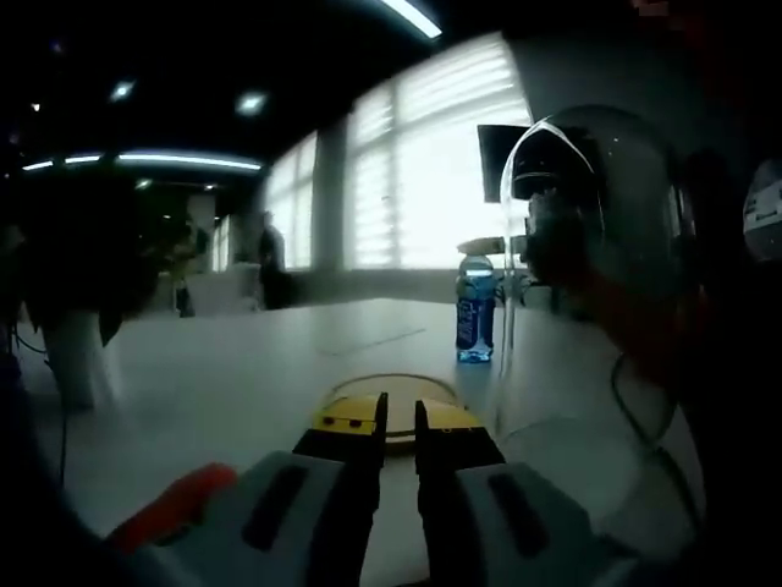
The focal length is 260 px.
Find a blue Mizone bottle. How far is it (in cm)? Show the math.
Position in the image: (477, 284)
Edge pixels: (457, 309), (494, 309)
Size in the image = 494 − 457 = 37 px
Real size ≈ 6.7 cm
Distance = focal length × real size ÷ size in the image = 260 × 6.7 ÷ 37 = 47.1 cm
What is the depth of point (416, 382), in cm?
34.2
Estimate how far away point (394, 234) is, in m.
2.110
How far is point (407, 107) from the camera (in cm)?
191.2
